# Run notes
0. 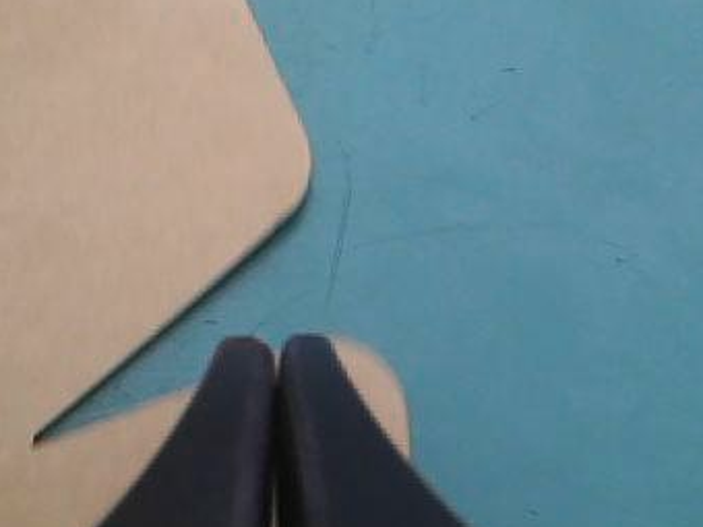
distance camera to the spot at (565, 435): 11.2 inches
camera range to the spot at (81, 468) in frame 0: 10.6 inches
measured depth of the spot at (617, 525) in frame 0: 11.0 inches
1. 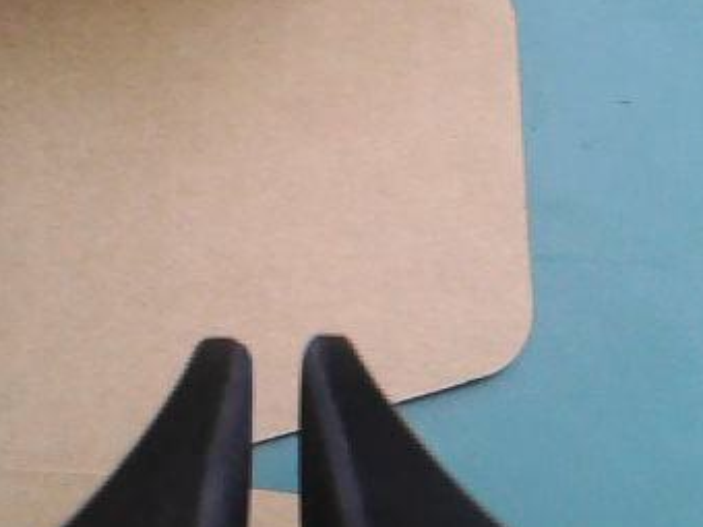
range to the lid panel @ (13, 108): 11.7 inches
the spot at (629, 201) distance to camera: 11.9 inches
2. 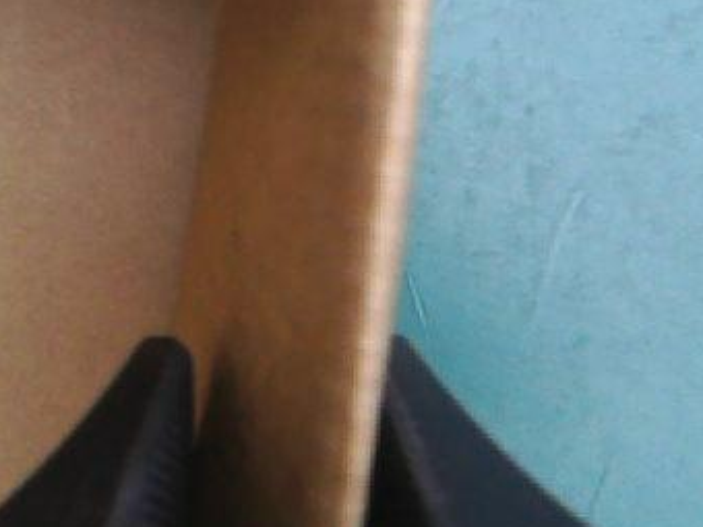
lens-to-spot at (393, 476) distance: 3.9 inches
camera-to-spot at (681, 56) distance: 7.9 inches
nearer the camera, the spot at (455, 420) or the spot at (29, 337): the spot at (455, 420)
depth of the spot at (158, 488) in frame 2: 3.7 inches
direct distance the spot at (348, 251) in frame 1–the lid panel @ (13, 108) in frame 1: 4.3 inches
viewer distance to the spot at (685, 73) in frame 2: 7.9 inches
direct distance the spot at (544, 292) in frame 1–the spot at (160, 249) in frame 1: 4.3 inches
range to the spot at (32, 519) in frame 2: 3.2 inches
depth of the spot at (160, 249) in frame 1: 11.4 inches
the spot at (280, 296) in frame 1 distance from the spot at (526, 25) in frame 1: 4.5 inches
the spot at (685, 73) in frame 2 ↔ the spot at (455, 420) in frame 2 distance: 4.9 inches
